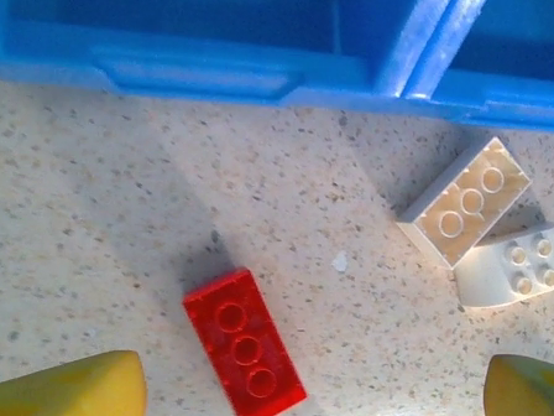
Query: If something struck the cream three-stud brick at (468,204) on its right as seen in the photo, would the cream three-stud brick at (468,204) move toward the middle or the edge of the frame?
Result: The middle.
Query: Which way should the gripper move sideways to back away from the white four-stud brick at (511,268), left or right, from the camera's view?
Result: Left.
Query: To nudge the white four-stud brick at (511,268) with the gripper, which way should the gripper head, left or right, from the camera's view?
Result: Right.
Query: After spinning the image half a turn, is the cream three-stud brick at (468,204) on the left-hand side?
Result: Yes.
